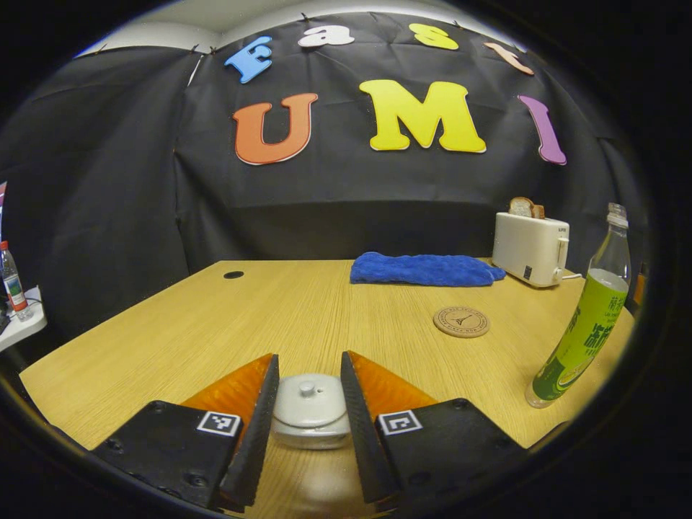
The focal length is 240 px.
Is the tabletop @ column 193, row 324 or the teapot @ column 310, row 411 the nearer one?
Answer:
teapot
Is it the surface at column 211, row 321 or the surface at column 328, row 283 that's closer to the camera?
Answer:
surface at column 211, row 321
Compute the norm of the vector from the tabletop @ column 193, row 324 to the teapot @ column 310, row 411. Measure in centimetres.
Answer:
29.6
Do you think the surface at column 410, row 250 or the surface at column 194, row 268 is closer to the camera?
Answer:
surface at column 410, row 250
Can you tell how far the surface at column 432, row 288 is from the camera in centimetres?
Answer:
42.7
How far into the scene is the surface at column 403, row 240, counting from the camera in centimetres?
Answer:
60.6
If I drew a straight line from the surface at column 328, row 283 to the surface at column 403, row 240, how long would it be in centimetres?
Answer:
25.5
